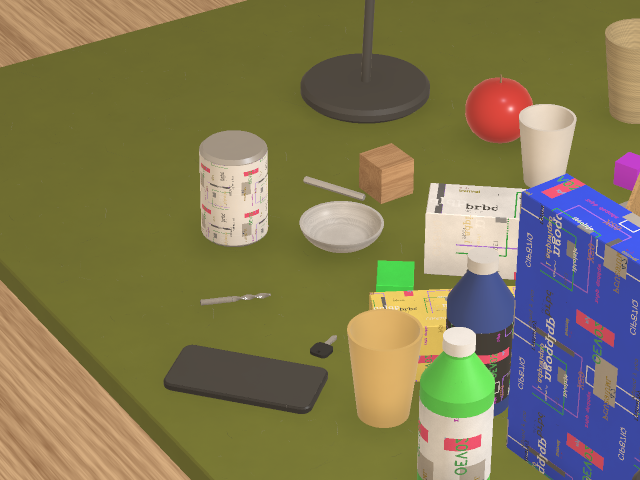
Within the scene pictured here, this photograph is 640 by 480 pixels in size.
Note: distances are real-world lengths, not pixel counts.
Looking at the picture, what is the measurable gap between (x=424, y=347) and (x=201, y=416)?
231 millimetres

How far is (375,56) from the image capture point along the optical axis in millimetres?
2837

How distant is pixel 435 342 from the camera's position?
7.380 ft

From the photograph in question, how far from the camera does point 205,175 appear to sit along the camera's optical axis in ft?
8.047

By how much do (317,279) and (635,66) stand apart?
0.511 m

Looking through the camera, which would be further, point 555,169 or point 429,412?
point 555,169

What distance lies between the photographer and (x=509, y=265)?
2424 millimetres

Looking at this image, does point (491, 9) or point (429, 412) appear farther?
point (491, 9)

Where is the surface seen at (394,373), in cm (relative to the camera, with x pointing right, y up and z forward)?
(7.1, -12.7, 216.5)

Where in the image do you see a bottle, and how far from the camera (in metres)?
(456, 412), 2.053 metres

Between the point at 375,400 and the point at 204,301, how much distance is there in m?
0.280

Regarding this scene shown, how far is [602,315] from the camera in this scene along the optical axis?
6.537 ft

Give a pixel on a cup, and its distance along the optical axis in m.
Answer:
(384, 364), 2.157 m

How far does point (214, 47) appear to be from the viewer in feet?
9.500

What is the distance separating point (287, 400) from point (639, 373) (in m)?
0.404

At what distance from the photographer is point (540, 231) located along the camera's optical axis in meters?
2.027

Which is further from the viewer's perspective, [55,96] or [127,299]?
[55,96]

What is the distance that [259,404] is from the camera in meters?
2.233

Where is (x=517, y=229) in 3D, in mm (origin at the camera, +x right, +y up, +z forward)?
(209, 11, 2399)
